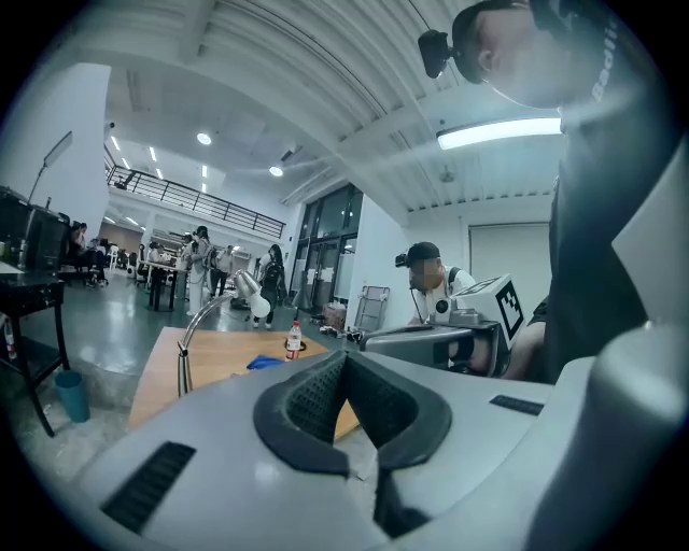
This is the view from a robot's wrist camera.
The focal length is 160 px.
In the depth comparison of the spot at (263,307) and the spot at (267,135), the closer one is the spot at (263,307).
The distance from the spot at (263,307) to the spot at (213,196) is 6.17 meters.
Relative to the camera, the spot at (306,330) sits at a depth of 3.09 meters.
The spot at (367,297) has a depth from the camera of 3.30 meters.
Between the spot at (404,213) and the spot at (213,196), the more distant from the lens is the spot at (213,196).
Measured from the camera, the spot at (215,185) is 4.13 meters away.
